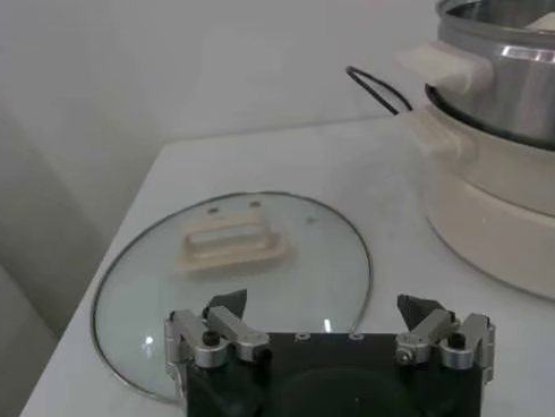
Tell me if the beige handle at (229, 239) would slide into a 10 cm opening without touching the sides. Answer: yep
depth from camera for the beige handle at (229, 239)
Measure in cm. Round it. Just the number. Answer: 37
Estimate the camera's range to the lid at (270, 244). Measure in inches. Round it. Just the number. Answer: 15
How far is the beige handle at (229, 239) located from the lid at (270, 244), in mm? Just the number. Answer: 41
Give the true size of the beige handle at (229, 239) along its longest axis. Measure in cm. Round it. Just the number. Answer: 9
